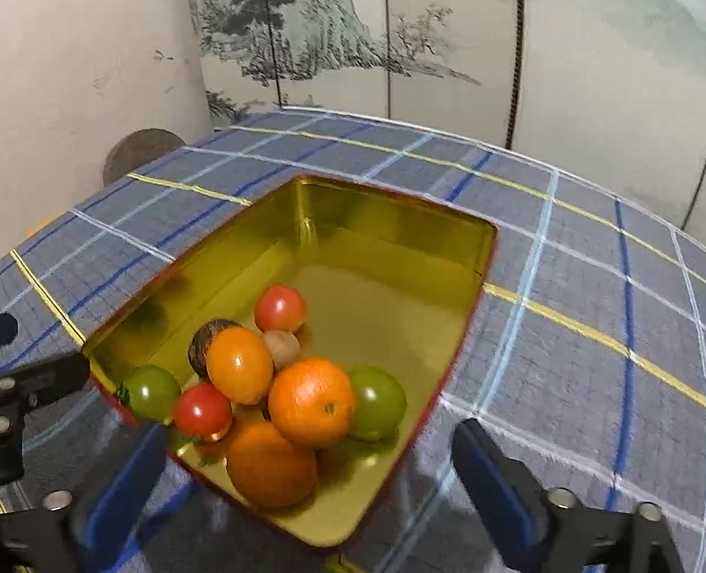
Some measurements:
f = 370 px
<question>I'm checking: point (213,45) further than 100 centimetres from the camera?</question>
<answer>yes</answer>
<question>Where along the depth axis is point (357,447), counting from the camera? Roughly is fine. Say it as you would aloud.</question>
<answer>seventeen centimetres</answer>
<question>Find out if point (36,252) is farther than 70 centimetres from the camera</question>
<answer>no</answer>
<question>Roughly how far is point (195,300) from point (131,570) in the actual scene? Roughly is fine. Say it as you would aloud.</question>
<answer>eighteen centimetres</answer>
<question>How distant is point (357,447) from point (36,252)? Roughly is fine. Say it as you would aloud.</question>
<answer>forty-five centimetres</answer>
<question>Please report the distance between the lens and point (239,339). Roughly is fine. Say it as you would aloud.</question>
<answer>seventeen centimetres</answer>
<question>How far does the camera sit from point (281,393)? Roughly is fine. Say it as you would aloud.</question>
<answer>fourteen centimetres</answer>
